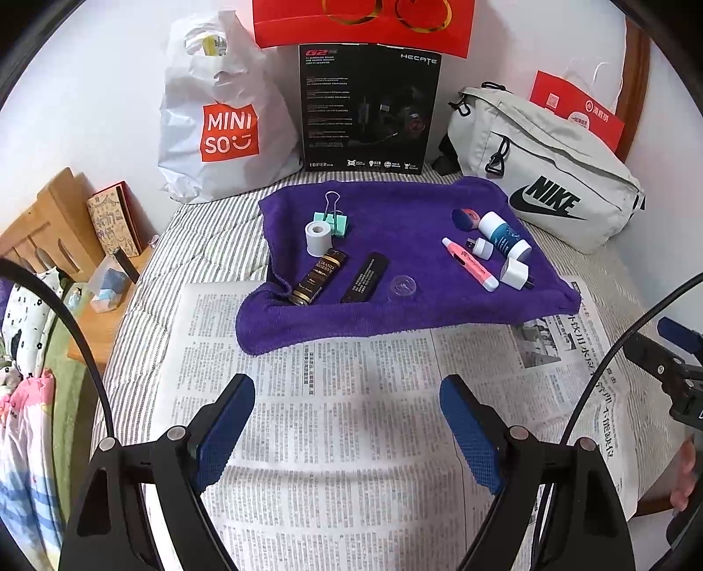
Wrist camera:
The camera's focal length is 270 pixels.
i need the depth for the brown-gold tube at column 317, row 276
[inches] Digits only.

10.8

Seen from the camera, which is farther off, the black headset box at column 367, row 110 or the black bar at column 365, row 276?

black headset box

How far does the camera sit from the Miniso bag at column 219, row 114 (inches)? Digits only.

10.3

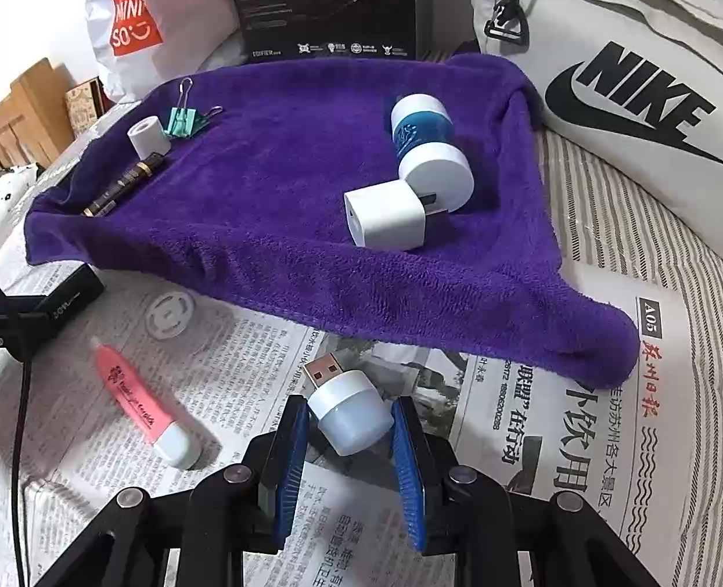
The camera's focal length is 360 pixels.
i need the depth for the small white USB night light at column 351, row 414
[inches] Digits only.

4.1

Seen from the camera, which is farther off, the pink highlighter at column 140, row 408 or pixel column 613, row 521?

pink highlighter at column 140, row 408

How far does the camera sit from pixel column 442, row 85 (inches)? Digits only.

9.2

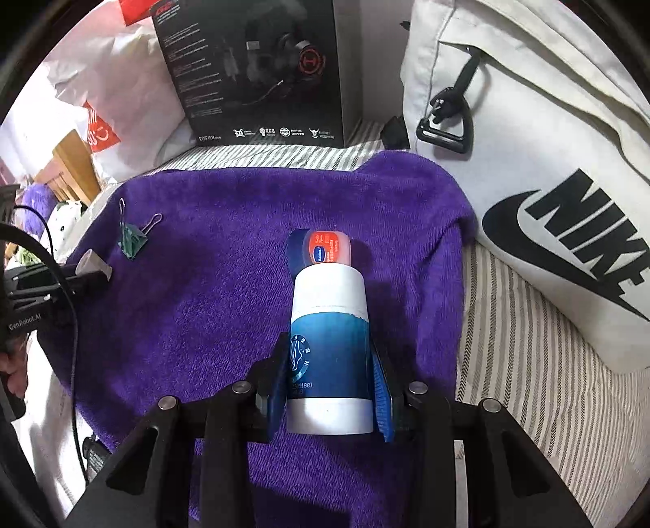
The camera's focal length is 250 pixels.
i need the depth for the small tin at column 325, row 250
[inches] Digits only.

5.4

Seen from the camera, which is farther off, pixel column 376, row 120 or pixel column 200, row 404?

pixel column 376, row 120

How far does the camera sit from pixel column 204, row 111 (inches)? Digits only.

8.9

